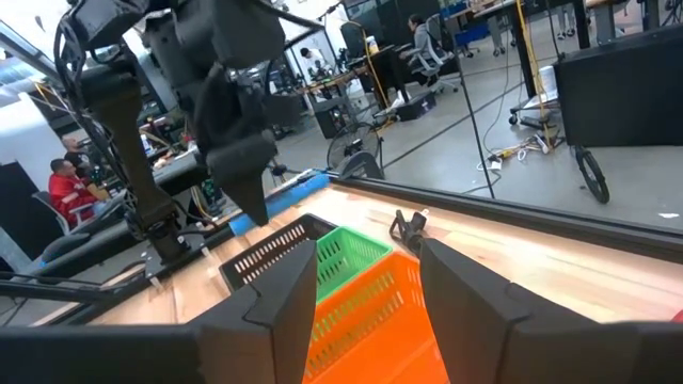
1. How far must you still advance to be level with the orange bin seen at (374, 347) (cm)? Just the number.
15.0
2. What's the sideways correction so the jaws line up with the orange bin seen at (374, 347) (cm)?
right: 2.2
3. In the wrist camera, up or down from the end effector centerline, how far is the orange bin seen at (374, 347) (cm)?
down: 18.6
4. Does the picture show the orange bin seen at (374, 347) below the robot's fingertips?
yes
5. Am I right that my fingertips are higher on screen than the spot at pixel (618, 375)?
yes
